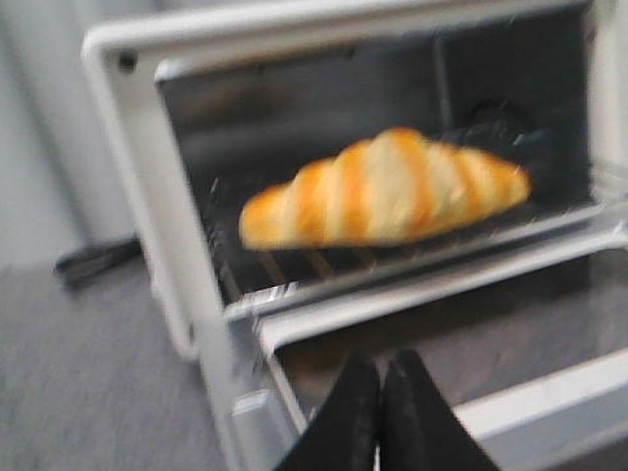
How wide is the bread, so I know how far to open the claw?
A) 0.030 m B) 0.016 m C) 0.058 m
C
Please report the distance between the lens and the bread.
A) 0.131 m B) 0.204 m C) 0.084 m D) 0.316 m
D
